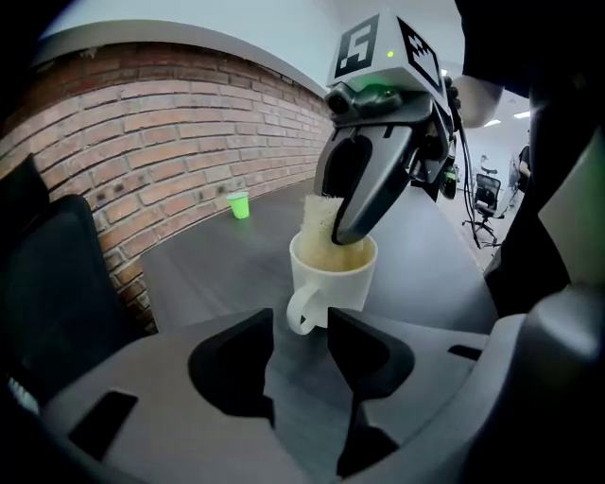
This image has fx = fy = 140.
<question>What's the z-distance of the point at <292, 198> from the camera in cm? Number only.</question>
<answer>65.2</answer>
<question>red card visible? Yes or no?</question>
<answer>No.</answer>
